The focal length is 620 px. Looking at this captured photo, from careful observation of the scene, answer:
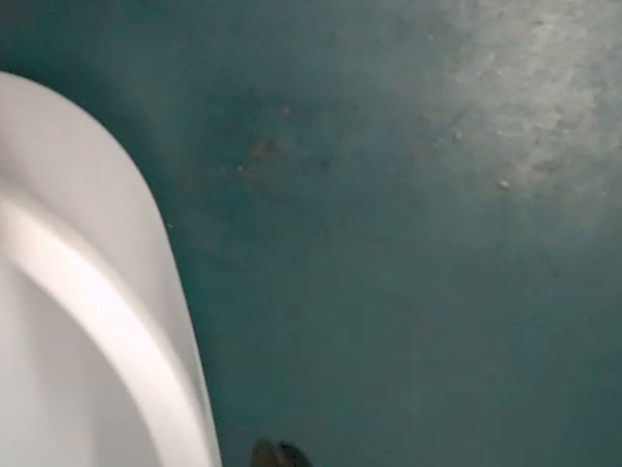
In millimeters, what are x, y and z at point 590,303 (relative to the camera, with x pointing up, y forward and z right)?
(-12, 152, 53)

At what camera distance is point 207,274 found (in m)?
0.137

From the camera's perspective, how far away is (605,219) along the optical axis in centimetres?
14.4

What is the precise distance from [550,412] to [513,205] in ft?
0.158

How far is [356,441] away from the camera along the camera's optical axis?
0.161 m

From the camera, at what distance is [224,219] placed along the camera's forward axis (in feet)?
0.434

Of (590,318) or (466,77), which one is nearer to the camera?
(466,77)

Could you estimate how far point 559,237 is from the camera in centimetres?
14.4

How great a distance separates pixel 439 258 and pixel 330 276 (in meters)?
0.022

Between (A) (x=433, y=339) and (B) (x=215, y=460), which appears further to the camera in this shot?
(A) (x=433, y=339)

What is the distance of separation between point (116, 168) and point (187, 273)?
2.8 cm

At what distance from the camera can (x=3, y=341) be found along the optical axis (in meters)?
0.136

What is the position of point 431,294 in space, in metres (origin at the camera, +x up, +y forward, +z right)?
(-0.011, 0.146, 0.023)

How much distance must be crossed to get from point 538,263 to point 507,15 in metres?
0.049

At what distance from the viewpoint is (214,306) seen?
14.1 cm

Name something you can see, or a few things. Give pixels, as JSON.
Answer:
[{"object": "box", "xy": [13, 206]}]

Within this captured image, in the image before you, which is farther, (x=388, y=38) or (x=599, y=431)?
(x=599, y=431)

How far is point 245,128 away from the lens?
0.124 meters
